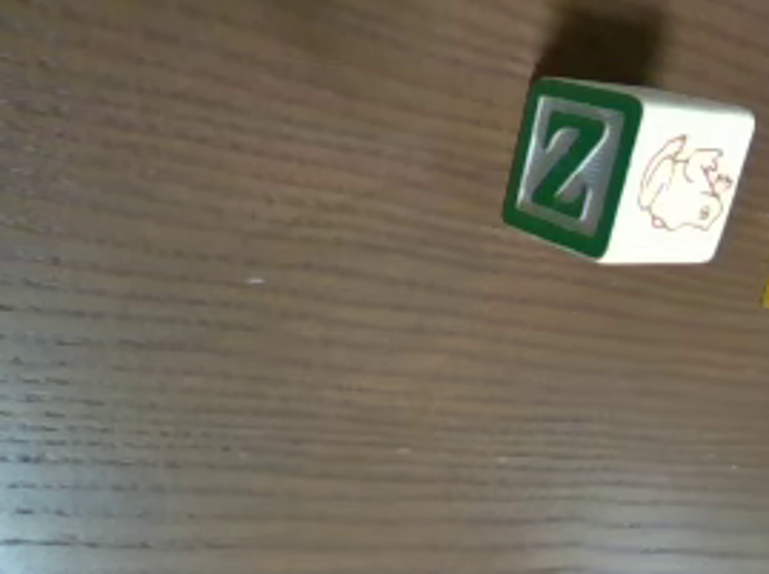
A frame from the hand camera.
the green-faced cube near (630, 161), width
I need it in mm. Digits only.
41
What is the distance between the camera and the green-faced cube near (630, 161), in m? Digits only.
0.164
